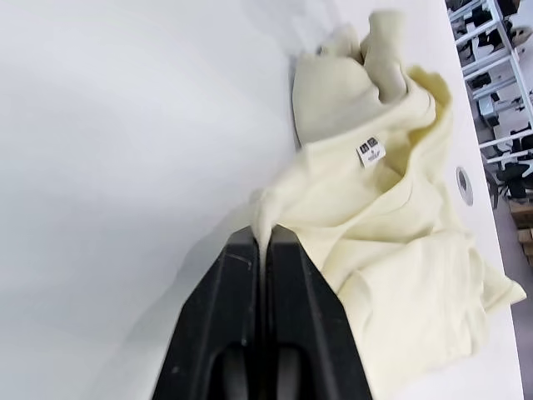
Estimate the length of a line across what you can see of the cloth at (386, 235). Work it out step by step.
Real span ≈ 25.3 cm
Edge pixels: (297, 66), (452, 359)
Span in the image = √((452 - 297)² + (359 - 66)²) = 331 px
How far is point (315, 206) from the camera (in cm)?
13.1
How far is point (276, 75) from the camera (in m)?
0.16
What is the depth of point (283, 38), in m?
0.17
